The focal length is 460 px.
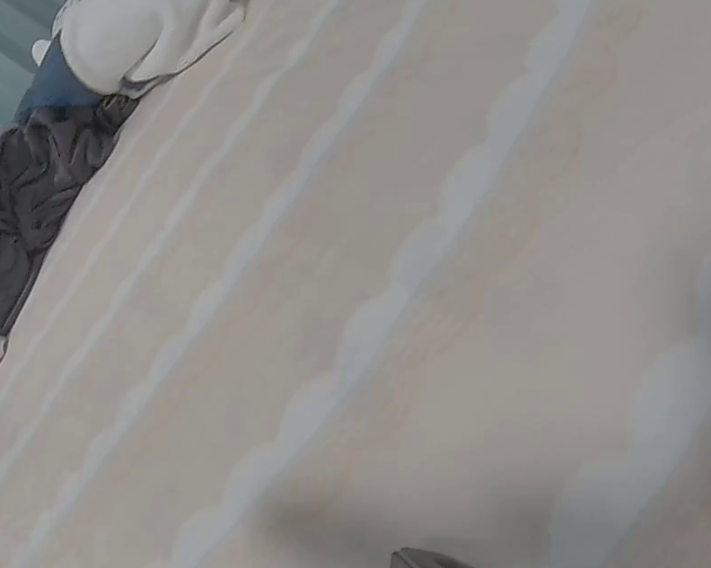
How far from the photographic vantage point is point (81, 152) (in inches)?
14.31

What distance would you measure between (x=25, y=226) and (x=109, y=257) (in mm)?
154

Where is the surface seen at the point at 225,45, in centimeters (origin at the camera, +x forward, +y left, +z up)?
(33.3, 8.7, 18.5)

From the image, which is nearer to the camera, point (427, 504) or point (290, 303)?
point (427, 504)

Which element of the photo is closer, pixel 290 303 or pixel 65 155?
pixel 290 303

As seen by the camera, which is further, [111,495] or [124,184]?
[124,184]

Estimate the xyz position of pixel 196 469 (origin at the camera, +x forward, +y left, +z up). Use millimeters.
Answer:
(148, 52, -65)

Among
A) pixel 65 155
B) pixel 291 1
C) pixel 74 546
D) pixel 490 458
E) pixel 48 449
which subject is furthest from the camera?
pixel 65 155

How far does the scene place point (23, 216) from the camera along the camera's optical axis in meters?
0.344

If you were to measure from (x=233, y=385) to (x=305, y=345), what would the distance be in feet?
0.104

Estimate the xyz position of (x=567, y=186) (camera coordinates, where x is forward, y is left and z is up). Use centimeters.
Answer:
(13.0, -5.8, 2.6)

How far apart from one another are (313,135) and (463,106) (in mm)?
70

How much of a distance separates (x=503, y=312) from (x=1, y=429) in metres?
0.318

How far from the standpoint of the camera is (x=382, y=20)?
22.1cm

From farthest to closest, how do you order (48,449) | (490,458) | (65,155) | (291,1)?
(65,155) → (291,1) → (48,449) → (490,458)

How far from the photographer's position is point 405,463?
116mm

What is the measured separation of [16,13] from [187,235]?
1481mm

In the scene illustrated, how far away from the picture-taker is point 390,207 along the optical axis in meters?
0.162

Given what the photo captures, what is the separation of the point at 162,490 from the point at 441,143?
15.7 cm

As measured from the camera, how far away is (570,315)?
0.375 feet

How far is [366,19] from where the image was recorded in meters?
0.230

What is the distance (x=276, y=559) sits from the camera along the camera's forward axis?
0.117 meters

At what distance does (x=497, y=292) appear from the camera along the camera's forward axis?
0.127 m
